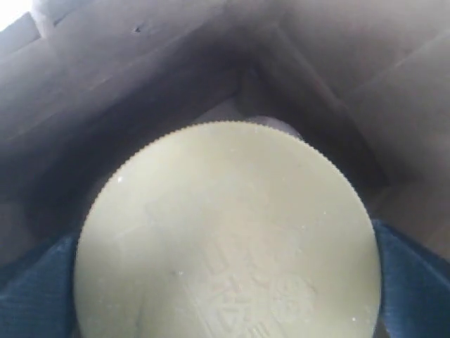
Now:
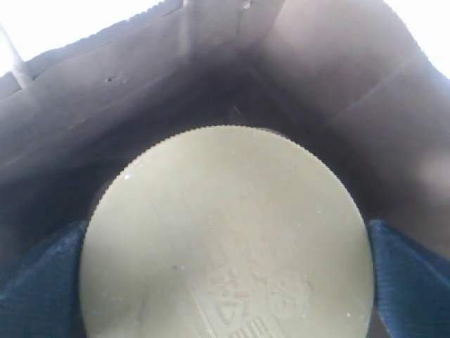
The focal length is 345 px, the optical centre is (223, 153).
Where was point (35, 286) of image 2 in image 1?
on the gripper
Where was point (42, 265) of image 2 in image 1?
on the gripper
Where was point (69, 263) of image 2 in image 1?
on the gripper
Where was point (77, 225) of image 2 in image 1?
on the gripper
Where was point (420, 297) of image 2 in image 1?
on the gripper
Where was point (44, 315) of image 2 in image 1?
on the gripper
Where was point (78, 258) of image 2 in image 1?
on the gripper
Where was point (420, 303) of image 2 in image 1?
on the gripper
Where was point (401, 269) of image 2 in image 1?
on the gripper
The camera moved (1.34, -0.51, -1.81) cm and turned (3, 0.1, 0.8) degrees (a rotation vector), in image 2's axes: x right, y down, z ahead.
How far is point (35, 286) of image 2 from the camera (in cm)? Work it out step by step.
Match in image 1: it moves with the camera, so can't triangulate
Depth: about 8.6 cm
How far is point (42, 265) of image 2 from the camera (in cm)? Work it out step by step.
Match in image 1: it moves with the camera, so can't triangulate
Depth: about 8.9 cm
